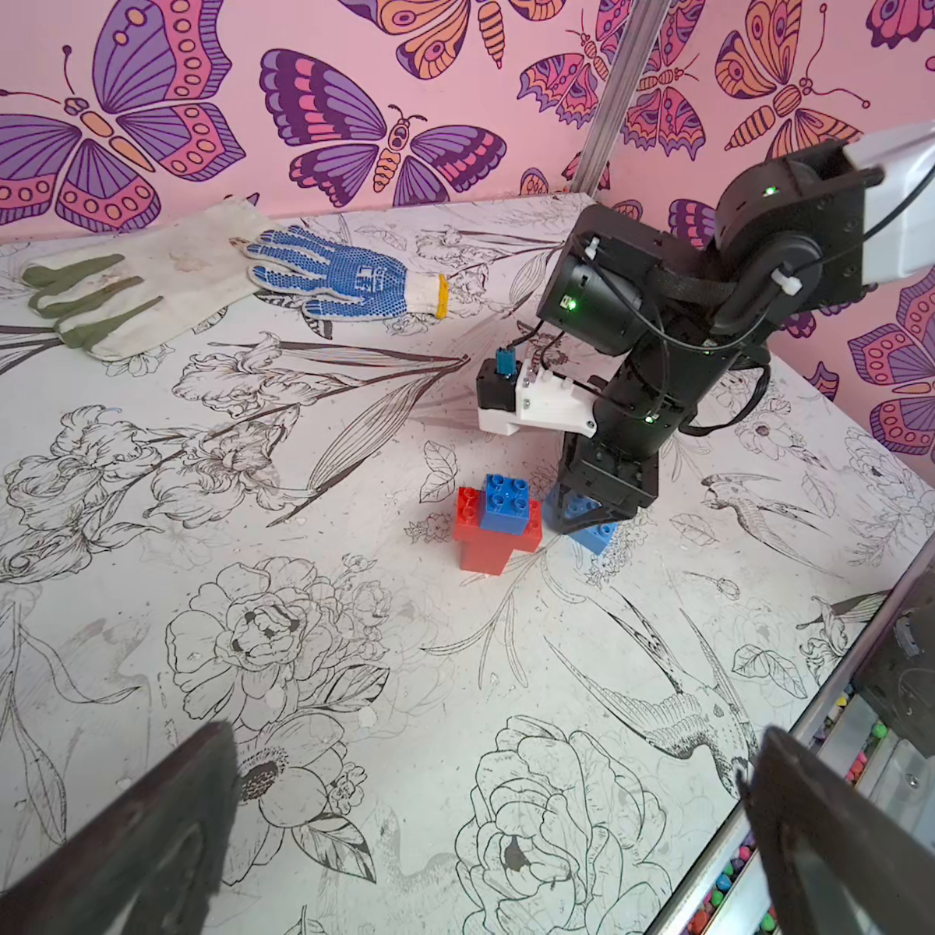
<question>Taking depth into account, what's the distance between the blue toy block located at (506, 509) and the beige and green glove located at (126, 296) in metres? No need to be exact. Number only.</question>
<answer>0.40</answer>
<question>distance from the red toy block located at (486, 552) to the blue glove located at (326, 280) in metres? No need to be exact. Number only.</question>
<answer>0.36</answer>
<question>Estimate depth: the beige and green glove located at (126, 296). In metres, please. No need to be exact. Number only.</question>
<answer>0.48</answer>
